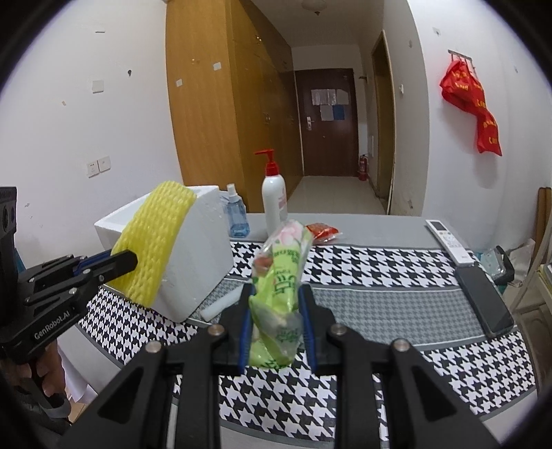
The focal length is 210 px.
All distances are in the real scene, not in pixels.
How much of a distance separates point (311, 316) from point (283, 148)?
2.675m

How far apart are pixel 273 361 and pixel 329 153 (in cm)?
390.2

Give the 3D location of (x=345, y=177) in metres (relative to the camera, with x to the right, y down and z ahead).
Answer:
(1.272, -1.062, 3.639)

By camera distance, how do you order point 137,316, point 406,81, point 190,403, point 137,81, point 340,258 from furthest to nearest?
1. point 406,81
2. point 137,81
3. point 340,258
4. point 137,316
5. point 190,403

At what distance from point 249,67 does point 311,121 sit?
7.271 ft

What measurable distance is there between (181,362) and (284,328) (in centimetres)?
4.6

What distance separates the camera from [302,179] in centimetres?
371.1

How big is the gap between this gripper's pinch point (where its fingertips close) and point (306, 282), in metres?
0.226

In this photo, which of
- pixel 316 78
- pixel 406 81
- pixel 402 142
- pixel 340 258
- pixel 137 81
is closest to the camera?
pixel 340 258

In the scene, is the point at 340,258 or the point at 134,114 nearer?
the point at 340,258

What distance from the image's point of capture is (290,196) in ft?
9.641

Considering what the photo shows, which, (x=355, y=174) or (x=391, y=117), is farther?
(x=355, y=174)

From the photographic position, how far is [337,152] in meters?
3.488

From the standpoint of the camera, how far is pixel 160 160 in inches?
53.89

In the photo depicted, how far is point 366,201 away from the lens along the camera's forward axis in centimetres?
256.9

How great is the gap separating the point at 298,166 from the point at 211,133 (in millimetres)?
2264

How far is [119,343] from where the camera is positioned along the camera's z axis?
0.780 ft

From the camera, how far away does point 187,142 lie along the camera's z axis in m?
1.467

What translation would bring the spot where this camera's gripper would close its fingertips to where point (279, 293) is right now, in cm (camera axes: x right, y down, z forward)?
(0.0, -1.0, -3.6)

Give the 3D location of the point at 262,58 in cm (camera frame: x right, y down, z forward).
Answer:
(-14.2, -181.0, 160.2)

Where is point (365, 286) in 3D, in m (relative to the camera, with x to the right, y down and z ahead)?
(0.144, 0.084, 0.315)

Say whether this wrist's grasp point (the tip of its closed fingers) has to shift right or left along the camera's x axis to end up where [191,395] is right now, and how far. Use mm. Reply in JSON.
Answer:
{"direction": "left", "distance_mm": 27}

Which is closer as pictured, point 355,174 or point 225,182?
point 225,182

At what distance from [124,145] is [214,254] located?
127.0cm

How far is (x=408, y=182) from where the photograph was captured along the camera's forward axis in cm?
140.4

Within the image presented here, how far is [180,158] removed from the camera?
155.4cm

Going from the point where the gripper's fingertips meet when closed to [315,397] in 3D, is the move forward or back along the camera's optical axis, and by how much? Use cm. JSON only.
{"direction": "forward", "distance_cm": 4.6}
